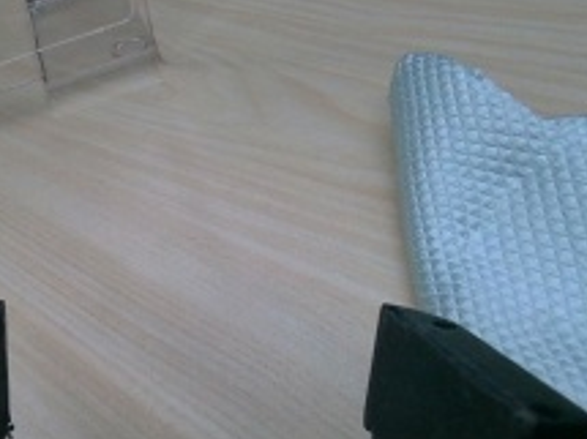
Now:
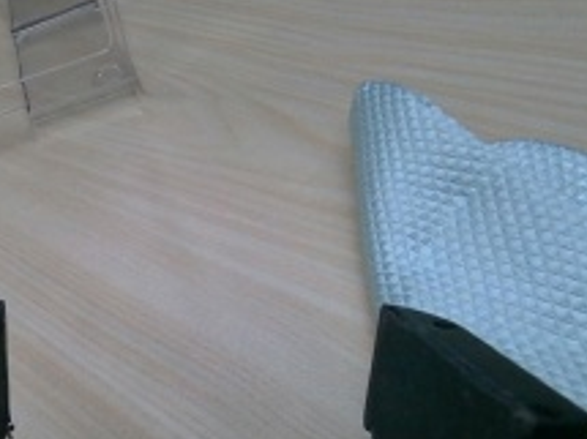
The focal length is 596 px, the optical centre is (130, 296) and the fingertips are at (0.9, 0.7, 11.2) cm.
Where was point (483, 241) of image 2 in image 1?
[540, 226]
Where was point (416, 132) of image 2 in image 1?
[466, 107]
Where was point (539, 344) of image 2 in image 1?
out of view
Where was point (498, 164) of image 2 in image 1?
[557, 143]
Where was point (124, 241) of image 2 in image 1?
[146, 224]
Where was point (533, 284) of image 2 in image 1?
out of view
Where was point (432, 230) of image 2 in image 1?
[483, 214]
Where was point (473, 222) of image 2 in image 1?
[529, 205]
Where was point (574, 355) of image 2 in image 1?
out of view
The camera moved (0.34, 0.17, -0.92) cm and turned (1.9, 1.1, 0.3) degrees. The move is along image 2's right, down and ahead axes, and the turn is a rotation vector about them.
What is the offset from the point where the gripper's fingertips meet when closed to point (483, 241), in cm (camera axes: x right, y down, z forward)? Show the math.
Match in image 1: (540, 226)
Lens distortion: small
With the camera's turn undone = (540, 226) rotated by (-1.9, -1.1, -0.3) degrees = (522, 245)
Parallax in x = 522 - 483 = 39 px
Pixels from centre = 522 - 130 = 392 px
Depth = (focal length * move right - pixels from centre * move ahead) / parallax = (596 * 0.34 - 392 * (-0.92)) / 39 = (202.64 - (-360.64)) / 39 = 563.28 / 39 = 14.4 cm
Right of the camera = (x - centre x) * depth / focal length = (483 - 130) * 14.4 / 596 = 8.5 cm
Down from the camera = (y - centre y) * depth / focal length = (241 - 296) * 14.4 / 596 = -1.3 cm
From the fingertips = (right, down, depth) - fingertips = (8.5, -1.3, 14.4) - (0.9, 0.7, 11.2) = (7.6, -2.0, 3.2) cm
Between the fingers? no
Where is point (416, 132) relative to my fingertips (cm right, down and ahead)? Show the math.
Match in image 1: (466, 107)
Lens distortion: small
With the camera's turn undone = (466, 107) rotated by (-1.9, -1.1, -0.3) degrees = (447, 129)
Parallax in x = 447 - 416 = 31 px
Pixels from centre = 447 - 130 = 317 px
Depth = (focal length * move right - pixels from centre * move ahead) / parallax = (596 * 0.34 - 317 * (-0.92)) / 31 = (202.64 - (-291.64)) / 31 = 494.28 / 31 = 15.9 cm
Right of the camera = (x - centre x) * depth / focal length = (416 - 130) * 15.9 / 596 = 7.6 cm
Down from the camera = (y - centre y) * depth / focal length = (132 - 296) * 15.9 / 596 = -4.4 cm
From the fingertips = (right, down, depth) - fingertips = (7.6, -4.4, 15.9) - (0.9, 0.7, 11.2) = (6.7, -5.1, 4.7) cm
Between the fingers? no
